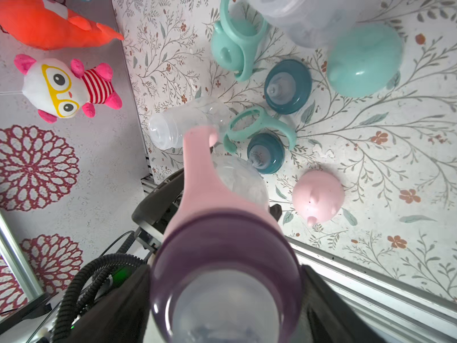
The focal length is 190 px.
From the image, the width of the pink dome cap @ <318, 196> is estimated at 71 millimeters.
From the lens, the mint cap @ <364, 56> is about 179 millimeters away.
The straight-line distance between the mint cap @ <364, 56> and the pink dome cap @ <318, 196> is 152 millimeters.
